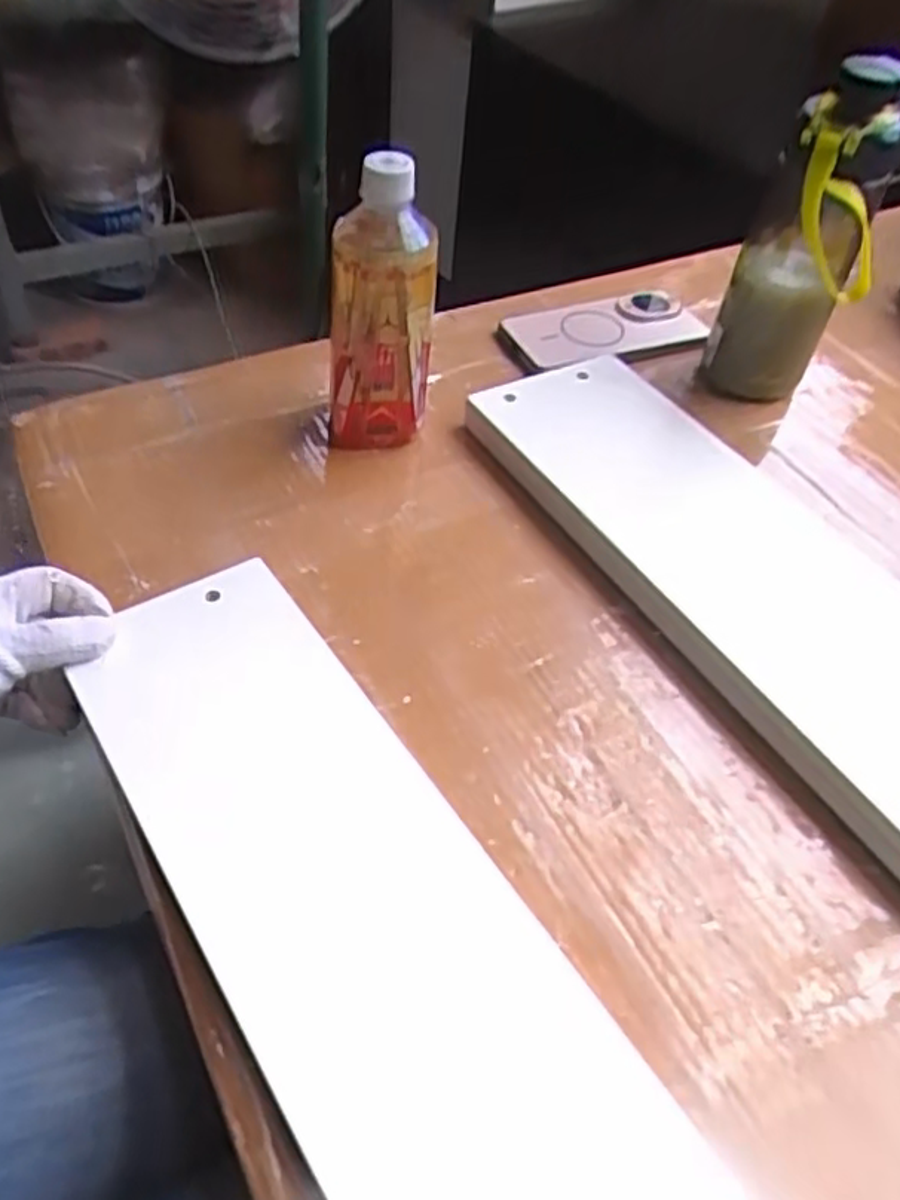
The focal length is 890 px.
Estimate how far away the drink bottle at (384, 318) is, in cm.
56.9
